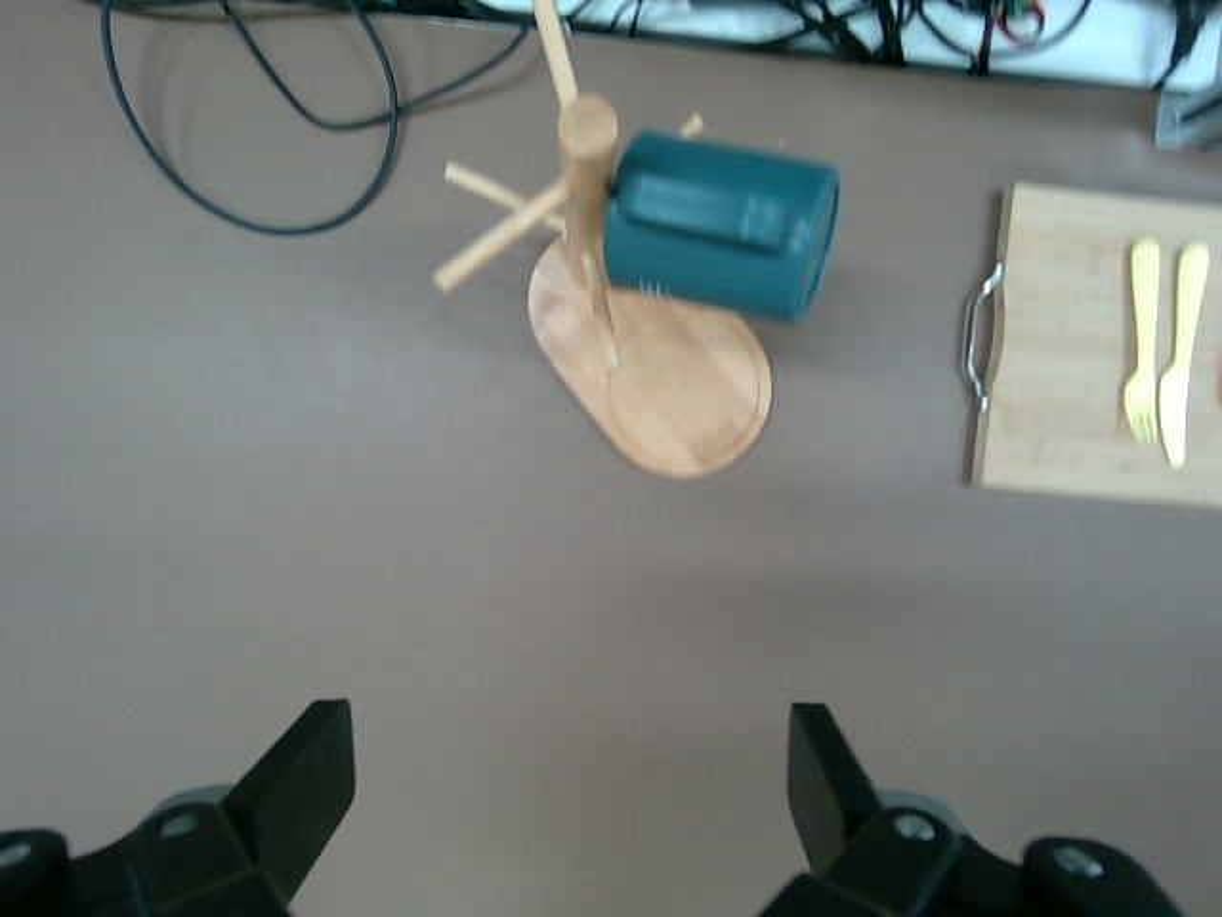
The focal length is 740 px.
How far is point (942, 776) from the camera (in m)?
0.616
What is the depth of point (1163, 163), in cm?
59.5
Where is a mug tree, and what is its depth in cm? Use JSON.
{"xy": [659, 373], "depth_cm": 57.7}
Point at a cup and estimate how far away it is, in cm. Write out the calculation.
Location: (732, 222)
Edge pixels: (703, 303), (735, 148)
Apparent size = sqrt((735 - 703)**2 + (303 - 148)**2) = 158 px
Real size ~ 7.0 cm
Distance = focal length * real size / apparent size = 740 * 7.0 / 158 = 32.8 cm
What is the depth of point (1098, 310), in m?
0.585
